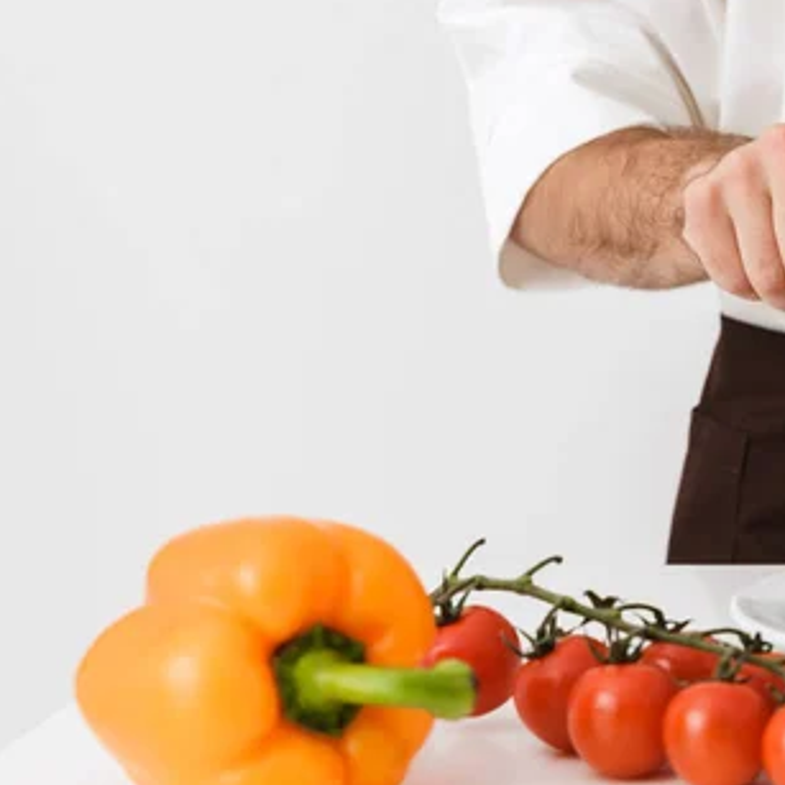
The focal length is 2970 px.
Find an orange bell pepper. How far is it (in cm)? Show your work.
Location: (269, 676)
Opposite edges: (80, 707), (464, 666)
Size in the image = √((464 - 80)² + (707 - 666)²) = 386 px
True size ≈ 12.7 cm
Depth = focal length × true size / size in the image = 2970 × 12.7 / 386 = 97.7 cm
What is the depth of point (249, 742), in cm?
96.4
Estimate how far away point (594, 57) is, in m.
1.540
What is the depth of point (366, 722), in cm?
98.7
